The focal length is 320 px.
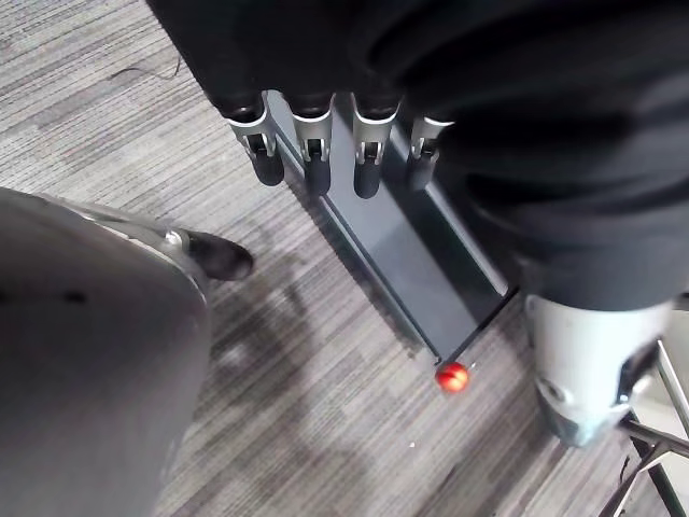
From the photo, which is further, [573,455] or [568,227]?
[573,455]

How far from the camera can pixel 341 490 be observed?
62.8cm

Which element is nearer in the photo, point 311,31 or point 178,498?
point 311,31

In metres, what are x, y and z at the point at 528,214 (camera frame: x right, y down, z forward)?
(0.034, -0.011, 0.064)

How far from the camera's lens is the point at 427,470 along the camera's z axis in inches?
27.16

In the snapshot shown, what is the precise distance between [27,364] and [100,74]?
23.71 inches

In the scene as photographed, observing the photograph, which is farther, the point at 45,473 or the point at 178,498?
the point at 178,498

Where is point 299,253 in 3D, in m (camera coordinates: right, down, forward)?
(-0.105, -0.028, 0.623)

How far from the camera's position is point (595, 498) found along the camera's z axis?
856 millimetres

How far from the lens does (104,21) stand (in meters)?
0.496

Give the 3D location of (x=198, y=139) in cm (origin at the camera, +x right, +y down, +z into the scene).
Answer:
(-25.9, -21.4, 54.3)

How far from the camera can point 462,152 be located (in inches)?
2.60

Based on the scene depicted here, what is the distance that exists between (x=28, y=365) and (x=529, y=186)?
0.125m

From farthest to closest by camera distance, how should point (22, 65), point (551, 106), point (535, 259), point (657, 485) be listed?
point (657, 485) → point (22, 65) → point (535, 259) → point (551, 106)

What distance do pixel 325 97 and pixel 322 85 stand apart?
2.7 cm

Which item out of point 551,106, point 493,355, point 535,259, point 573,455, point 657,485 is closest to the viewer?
point 551,106

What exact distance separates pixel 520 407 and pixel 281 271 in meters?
0.645

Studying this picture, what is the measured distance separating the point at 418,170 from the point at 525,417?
2.749 feet

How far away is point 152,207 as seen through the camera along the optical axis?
0.519 metres

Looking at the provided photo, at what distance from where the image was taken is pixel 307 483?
607mm

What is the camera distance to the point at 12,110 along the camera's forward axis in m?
0.455

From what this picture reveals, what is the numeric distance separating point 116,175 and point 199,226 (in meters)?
0.137

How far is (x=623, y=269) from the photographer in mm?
64
